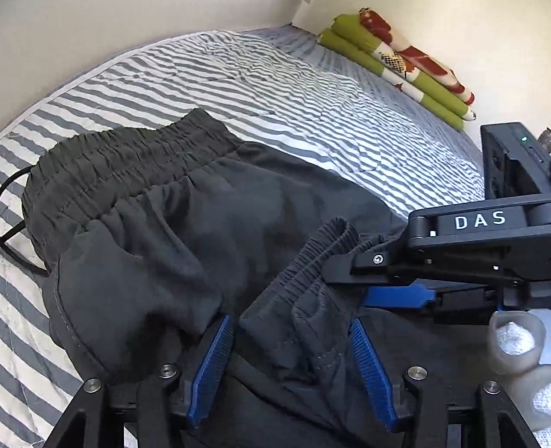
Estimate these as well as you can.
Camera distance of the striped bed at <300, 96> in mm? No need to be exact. 392 mm
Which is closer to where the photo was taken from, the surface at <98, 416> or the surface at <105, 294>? the surface at <98, 416>
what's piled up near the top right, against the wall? it's a stack of folded green and red patterned fabric.
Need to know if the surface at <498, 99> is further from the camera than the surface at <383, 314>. yep
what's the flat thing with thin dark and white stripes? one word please bedsheet
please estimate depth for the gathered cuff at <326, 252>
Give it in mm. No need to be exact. 141 mm
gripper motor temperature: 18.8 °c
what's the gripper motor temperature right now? it's 18.8 °c
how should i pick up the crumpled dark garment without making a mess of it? pinch it firmly by a thick gathered edge and lift slowly so it can unfold without snagging.
